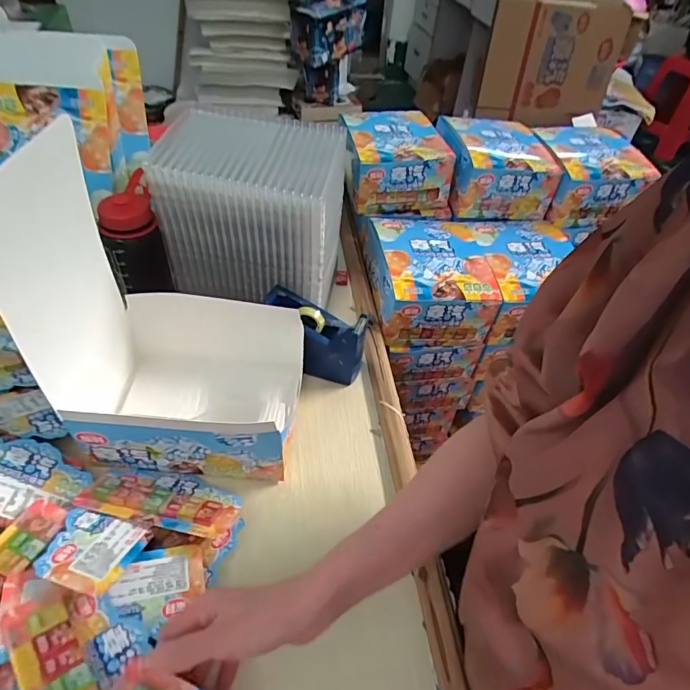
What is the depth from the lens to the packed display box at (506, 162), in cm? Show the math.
Opposite edges: (453, 170), (562, 170)
Physical span across the view: about 18.4 cm
Apparent span = 562 - 453 = 109 px
Focal length: about 480 px
Distance = focal length * physical span / apparent span = 480 * 18.4 / 109 = 81.0 cm
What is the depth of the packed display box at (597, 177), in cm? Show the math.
Opposite edges: (534, 130), (659, 176)
Physical span across the view: about 22.8 cm
Apparent span = sqrt((659 - 534)^2 + (176 - 130)^2) = 133 px
Distance = focal length * physical span / apparent span = 480 * 22.8 / 133 = 82.3 cm
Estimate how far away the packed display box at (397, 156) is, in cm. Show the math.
Opposite edges: (346, 162), (455, 162)
Physical span across the view: about 18.3 cm
Apparent span = 455 - 346 = 109 px
Distance = focal length * physical span / apparent span = 480 * 18.3 / 109 = 80.6 cm
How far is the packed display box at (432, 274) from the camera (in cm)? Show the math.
Opposite edges: (370, 283), (497, 283)
Physical span across the view: about 19.3 cm
Apparent span = 497 - 370 = 127 px
Distance = focal length * physical span / apparent span = 480 * 19.3 / 127 = 72.9 cm
